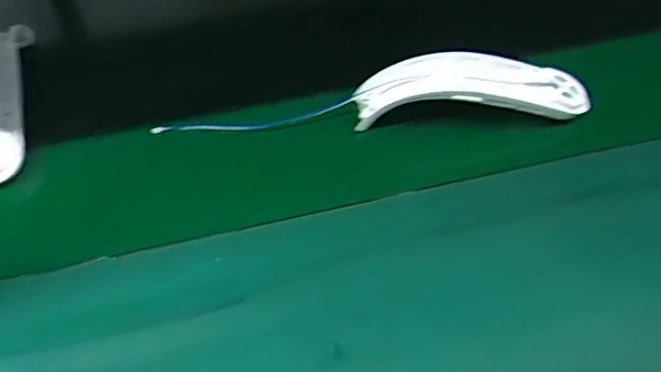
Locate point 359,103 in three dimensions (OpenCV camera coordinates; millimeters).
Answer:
(25, -72, 526)

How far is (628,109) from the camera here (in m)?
0.796

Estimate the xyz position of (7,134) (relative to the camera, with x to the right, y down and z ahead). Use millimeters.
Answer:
(-263, -42, 477)

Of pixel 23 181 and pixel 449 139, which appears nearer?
pixel 23 181

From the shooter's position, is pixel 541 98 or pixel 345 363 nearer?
pixel 345 363

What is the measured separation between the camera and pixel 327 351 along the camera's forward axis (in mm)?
408

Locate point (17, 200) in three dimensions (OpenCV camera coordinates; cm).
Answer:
(-27.3, 1.2, 51.0)

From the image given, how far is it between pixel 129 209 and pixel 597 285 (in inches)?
16.55

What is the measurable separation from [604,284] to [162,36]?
0.709 m

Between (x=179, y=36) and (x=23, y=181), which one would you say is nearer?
(x=23, y=181)

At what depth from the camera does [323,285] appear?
1.432 ft

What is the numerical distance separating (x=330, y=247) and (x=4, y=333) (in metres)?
0.234

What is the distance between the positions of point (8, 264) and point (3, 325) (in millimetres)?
130

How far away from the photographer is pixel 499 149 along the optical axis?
1.919ft

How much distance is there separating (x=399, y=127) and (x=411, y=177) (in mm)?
62

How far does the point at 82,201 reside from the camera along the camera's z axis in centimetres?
52.9

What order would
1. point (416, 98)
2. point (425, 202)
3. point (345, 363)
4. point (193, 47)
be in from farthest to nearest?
1. point (193, 47)
2. point (425, 202)
3. point (416, 98)
4. point (345, 363)

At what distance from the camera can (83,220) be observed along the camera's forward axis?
0.528m

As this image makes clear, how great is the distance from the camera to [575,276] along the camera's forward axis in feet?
1.792

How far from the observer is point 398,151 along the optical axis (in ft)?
2.051

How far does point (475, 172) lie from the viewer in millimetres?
616

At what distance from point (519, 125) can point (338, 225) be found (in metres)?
0.206

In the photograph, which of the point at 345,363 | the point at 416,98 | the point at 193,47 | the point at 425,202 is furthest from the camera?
the point at 193,47
